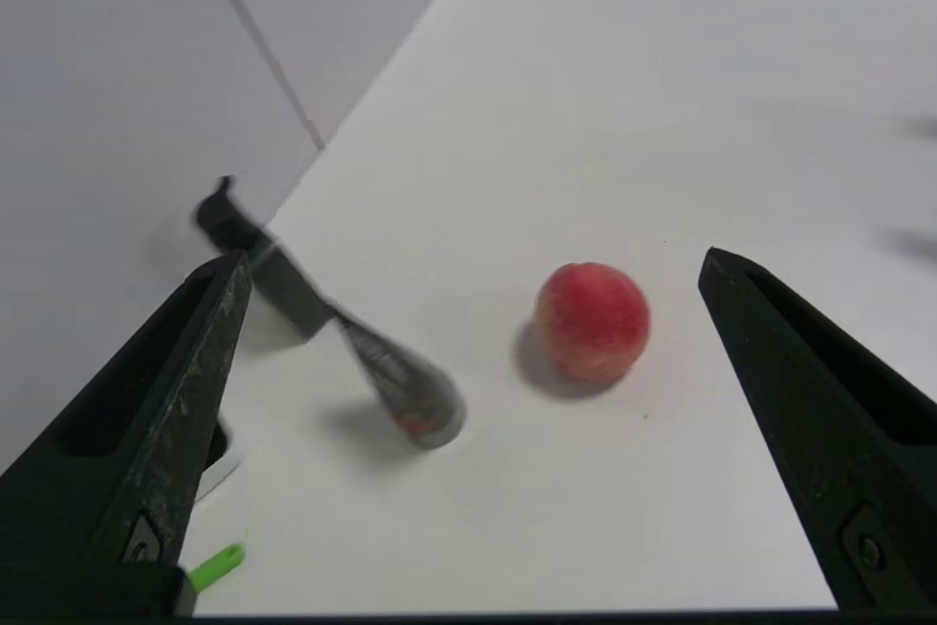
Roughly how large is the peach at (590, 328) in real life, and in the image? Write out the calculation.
Physical size ≈ 7.8 cm
Opposite edges: (580, 382), (604, 264)
Size in pixels = sqrt((604 - 580)^2 + (382 - 264)^2) = 120 px
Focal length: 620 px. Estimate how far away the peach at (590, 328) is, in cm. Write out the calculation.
Depth = focal length * physical size / size in pixels = 620 * 7.8 / 120 = 40.3 cm
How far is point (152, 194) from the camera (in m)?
0.50
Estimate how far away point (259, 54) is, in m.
0.54
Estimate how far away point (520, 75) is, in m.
0.61
